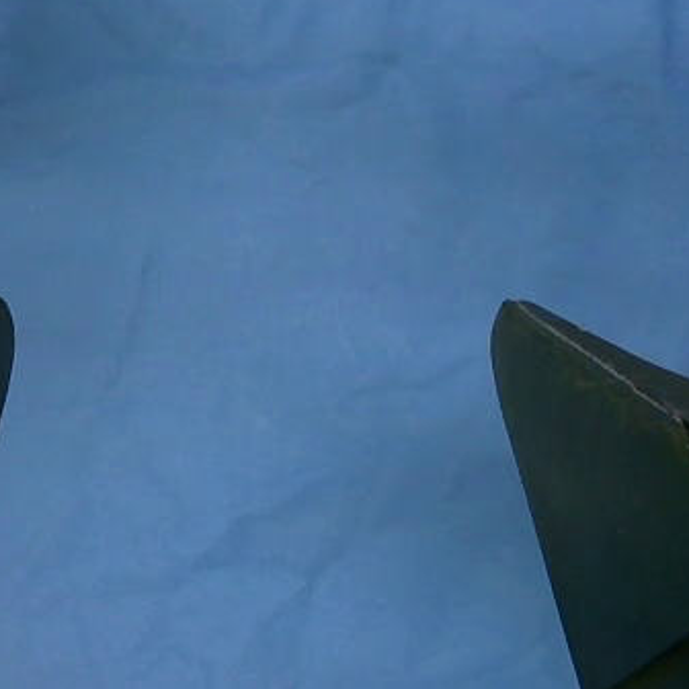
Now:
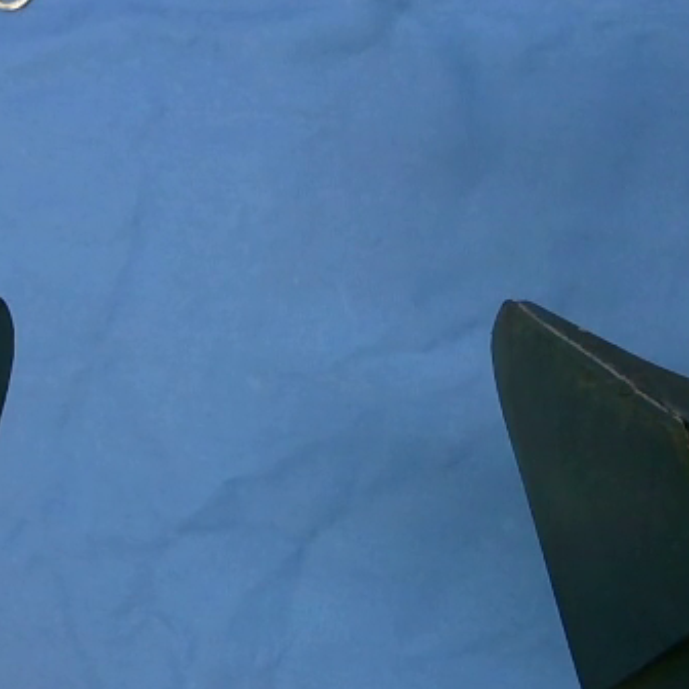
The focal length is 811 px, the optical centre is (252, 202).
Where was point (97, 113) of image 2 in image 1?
[103, 168]
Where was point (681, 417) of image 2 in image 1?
on the gripper
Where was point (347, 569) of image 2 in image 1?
[356, 599]
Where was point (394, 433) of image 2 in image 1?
[396, 467]
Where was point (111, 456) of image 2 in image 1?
[126, 497]
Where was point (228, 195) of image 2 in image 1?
[231, 244]
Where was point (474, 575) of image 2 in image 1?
[477, 601]
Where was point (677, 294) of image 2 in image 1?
[658, 327]
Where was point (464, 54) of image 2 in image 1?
[449, 105]
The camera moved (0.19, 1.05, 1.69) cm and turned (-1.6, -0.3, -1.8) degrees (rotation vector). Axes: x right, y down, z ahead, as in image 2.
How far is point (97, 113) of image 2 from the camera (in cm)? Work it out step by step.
Match in image 1: (103, 168)
Lens distortion: small
With the camera's turn undone = (103, 168) rotated by (1.6, 0.3, 1.8) degrees = (109, 141)
Parallax in y = 141 - 113 = 28 px
Pixels from centre = 141 - 202 = -61 px
Depth = (focal length · move down - pixels from centre · move ahead) / parallax = (811 · 1.05 - (-61) · 1.69) / 28 = (851.55 - (-103.09)) / 28 = 954.64 / 28 = 34.1 cm
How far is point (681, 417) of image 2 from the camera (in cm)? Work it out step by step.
Match in image 1: it moves with the camera, so can't triangulate
Depth ≈ 8.6 cm
